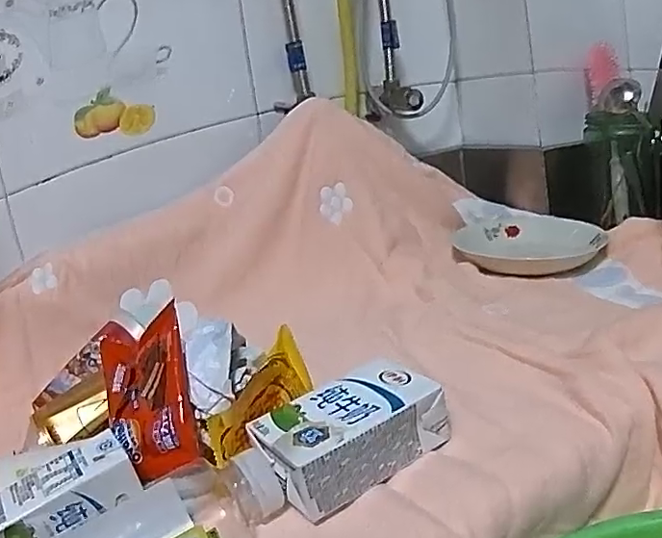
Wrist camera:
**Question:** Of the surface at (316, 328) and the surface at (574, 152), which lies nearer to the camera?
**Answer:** the surface at (316, 328)

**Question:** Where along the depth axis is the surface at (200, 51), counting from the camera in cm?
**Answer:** around 70.3 cm

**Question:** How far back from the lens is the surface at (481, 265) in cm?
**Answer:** around 63.5 cm

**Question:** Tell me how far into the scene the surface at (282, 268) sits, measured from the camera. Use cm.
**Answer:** around 68.7 cm

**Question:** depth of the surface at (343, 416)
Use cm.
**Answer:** around 33.6 cm

